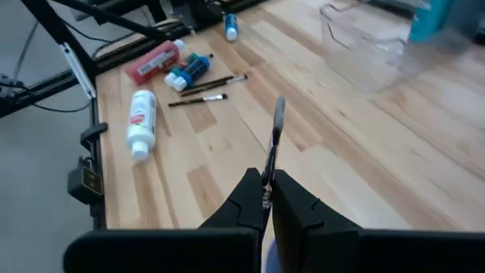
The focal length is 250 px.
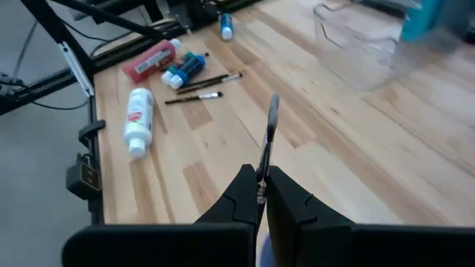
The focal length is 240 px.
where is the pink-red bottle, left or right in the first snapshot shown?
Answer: left
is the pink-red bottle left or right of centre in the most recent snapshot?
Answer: left
